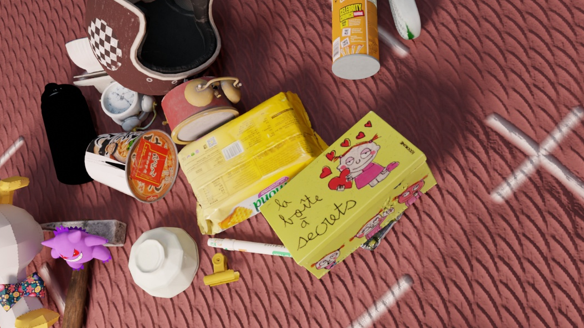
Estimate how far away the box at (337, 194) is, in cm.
72.0
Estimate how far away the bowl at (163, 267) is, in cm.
81.7
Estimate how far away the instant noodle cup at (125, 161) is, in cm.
87.3
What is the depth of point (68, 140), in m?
0.912
